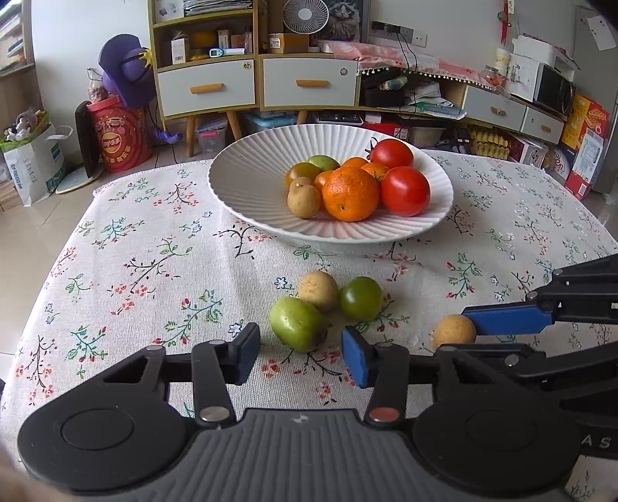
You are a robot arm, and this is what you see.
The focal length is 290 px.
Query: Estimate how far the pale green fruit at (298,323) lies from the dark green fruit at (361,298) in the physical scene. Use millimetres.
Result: Roughly 40mm.
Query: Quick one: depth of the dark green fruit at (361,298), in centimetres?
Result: Roughly 15.9cm.
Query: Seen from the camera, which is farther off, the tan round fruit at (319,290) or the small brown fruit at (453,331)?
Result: The tan round fruit.
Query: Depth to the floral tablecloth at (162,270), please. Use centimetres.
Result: Roughly 19.6cm.
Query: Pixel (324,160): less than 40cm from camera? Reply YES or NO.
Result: YES.
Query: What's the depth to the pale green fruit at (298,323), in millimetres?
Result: Roughly 145mm.
